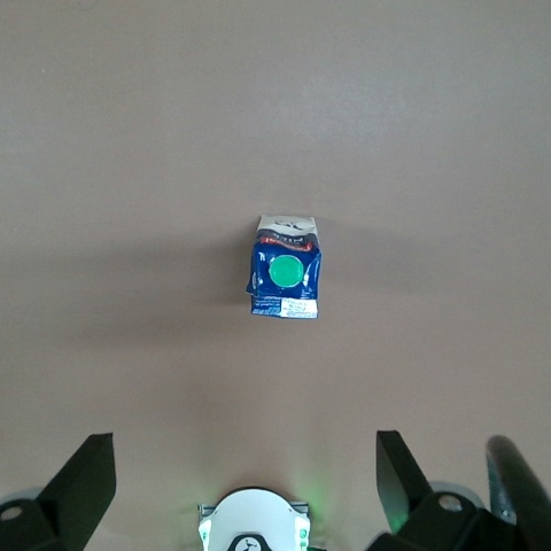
### How far am I from the dark blue gable-top milk carton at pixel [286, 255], measured at the fingertips? [m]
0.297

